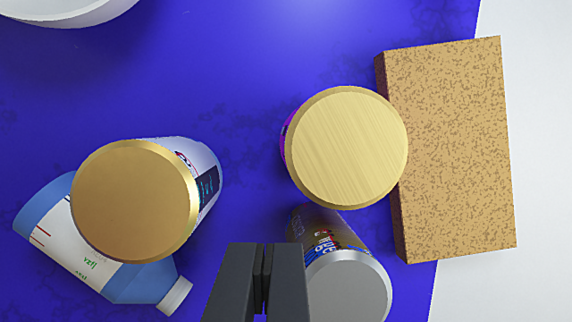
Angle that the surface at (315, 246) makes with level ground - 90°
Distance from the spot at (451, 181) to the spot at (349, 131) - 14.3 centimeters
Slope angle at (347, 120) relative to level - 0°
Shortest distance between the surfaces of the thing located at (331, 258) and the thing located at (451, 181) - 4.7 centimeters
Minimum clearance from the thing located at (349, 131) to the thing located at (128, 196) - 5.4 centimeters
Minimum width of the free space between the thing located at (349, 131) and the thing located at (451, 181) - 2.0 centimeters
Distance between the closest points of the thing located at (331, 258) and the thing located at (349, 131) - 1.6 centimeters
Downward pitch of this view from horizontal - 84°
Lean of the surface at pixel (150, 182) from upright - 90°
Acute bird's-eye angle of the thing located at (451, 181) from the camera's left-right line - 82°
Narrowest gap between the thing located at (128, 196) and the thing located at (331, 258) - 6.4 centimeters
